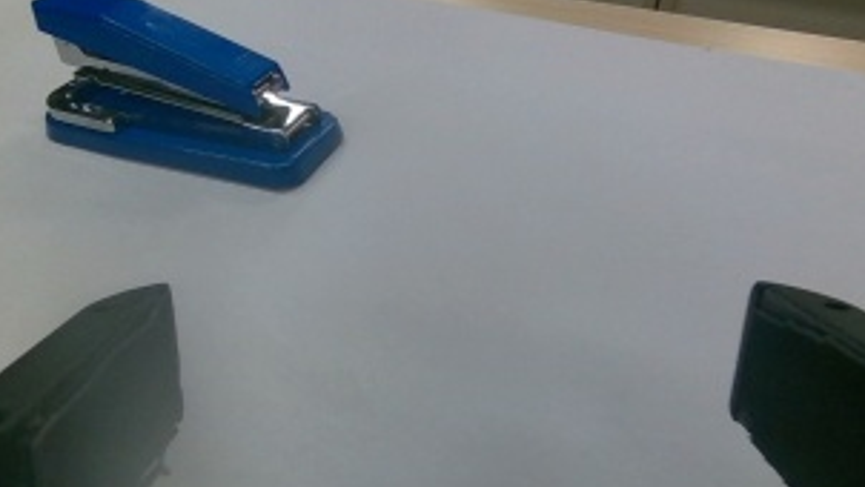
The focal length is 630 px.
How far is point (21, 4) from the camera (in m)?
0.41
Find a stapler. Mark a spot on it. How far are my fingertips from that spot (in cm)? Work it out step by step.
Where the fingertips would meet: pixel (449, 304), depth ~ 11.2 cm
Stapler: pixel (170, 101), depth ~ 25.7 cm
Ahead = object depth - fingertip depth = 25.7 - 11.2 = 14.5 cm
Right of the fingertips ~ -10.4 cm
Down from the fingertips ~ -7.5 cm
Total distance = sqrt(ahead**2 + right**2 + down**2) = sqrt(14.5**2 + (-10.4)**2 + (-7.5)**2) = 19.4 cm
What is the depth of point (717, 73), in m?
0.31
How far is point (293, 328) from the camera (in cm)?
19.4
